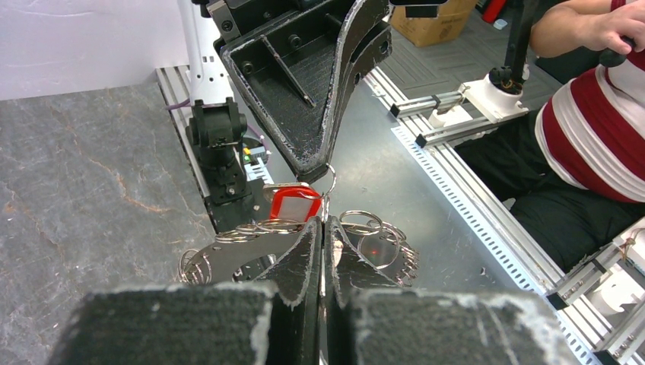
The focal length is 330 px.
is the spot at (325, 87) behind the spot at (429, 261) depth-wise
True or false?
False.

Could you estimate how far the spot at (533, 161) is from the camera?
I'd say 86.1 cm.

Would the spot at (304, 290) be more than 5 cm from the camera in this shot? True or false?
True.

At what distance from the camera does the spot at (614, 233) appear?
Looks like 74.9 cm.

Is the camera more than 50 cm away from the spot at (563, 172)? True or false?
True.

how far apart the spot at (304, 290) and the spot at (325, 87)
11.7 cm

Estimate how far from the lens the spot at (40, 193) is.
Estimated at 52.3 cm.

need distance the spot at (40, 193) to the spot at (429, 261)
About 66.7 cm.

